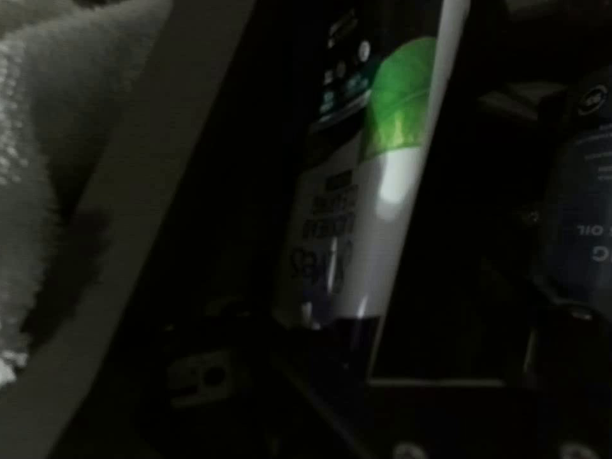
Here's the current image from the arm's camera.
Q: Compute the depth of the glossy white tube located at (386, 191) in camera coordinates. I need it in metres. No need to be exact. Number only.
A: 0.11
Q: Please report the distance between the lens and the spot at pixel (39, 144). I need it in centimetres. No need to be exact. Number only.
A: 10
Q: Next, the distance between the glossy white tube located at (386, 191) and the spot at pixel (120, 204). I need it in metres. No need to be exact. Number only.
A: 0.06
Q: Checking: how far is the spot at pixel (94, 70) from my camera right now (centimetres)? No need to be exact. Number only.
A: 11
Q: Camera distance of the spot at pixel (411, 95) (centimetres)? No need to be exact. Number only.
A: 11
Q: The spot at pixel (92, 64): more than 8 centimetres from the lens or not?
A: Yes
